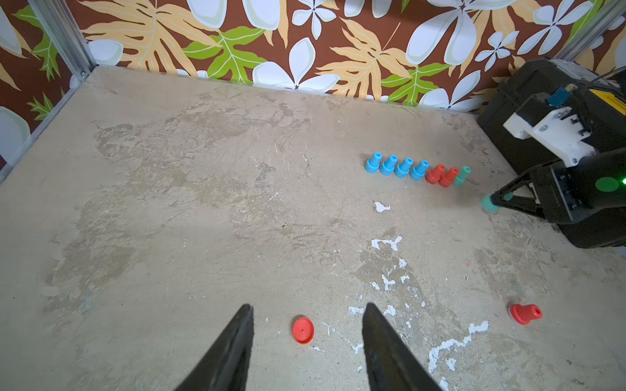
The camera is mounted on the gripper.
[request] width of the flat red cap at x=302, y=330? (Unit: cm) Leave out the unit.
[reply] 2.9
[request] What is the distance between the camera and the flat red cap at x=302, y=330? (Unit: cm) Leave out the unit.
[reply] 27.0
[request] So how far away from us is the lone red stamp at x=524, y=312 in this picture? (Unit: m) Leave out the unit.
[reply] 0.322
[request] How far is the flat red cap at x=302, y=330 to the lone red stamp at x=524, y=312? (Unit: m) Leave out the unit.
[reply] 0.329
